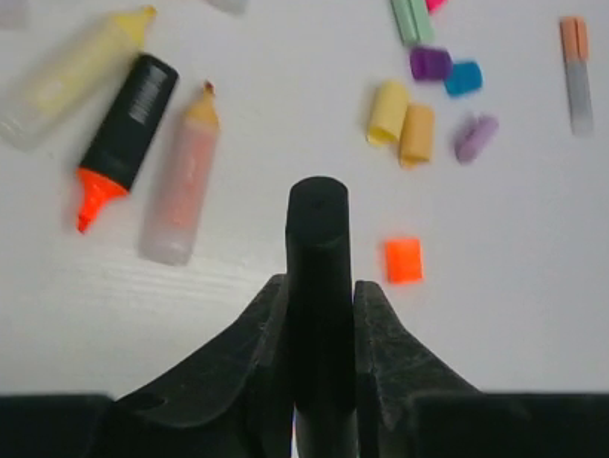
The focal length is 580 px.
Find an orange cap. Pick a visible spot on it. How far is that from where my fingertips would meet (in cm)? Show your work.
Where the fingertips would meet: at (327, 290), depth ~ 14.9 cm
Orange cap: at (403, 252), depth ~ 40.0 cm
Ahead = object depth - fingertip depth = 40.0 - 14.9 = 25.1 cm
Right of the fingertips ~ 4.2 cm
Down from the fingertips ~ 0.1 cm
Straight-line distance = sqrt(ahead**2 + right**2 + down**2) = sqrt(25.1**2 + 4.2**2 + 0.1**2) = 25.4 cm
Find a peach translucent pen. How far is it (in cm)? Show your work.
Location: (173, 219)
Edge pixels: (163, 261), (203, 85)
Size in the image = sqrt((203 - 163)**2 + (261 - 85)**2) = 180 px
Physical size ~ 10.3 cm
Depth = focal length * physical size / size in the image = 580 * 10.3 / 180 = 33.2 cm
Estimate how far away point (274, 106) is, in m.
0.36
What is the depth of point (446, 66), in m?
0.44
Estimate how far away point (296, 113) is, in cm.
36.9
